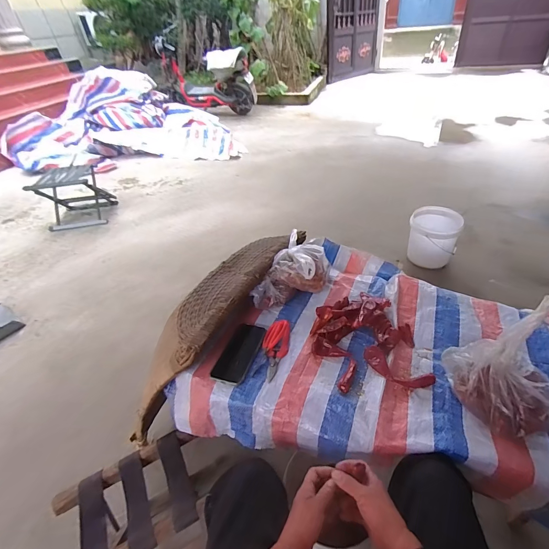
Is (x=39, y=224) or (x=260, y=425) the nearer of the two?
(x=260, y=425)

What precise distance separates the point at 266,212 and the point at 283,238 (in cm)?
141.4

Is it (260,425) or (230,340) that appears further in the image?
(230,340)

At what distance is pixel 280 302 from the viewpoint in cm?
83.6

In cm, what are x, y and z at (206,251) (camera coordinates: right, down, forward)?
(-39.2, -13.9, 194.1)

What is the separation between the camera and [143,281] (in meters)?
1.724

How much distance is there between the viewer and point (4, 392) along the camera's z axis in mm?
1268

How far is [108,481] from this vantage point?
0.753m

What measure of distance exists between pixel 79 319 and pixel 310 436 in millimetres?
1331

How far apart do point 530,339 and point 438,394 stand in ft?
0.904

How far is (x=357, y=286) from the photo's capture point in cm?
88.5

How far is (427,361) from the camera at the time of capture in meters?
0.681

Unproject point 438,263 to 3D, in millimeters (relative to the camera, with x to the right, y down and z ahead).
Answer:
(878, -60, 1600)

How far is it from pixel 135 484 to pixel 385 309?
69.9 centimetres

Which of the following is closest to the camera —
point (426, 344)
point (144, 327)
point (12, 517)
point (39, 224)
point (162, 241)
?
point (426, 344)

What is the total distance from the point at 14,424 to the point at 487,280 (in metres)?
2.123

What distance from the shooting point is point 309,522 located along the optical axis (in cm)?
45.2

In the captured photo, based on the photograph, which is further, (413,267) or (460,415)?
(413,267)

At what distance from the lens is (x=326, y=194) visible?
2.513 m

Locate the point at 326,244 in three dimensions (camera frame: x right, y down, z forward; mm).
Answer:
(176, -100, 1020)

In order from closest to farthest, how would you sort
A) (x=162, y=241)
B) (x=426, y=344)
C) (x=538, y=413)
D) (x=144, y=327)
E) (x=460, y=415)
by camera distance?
(x=538, y=413)
(x=460, y=415)
(x=426, y=344)
(x=144, y=327)
(x=162, y=241)

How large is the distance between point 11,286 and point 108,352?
2.452 ft

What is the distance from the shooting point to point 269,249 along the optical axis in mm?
933
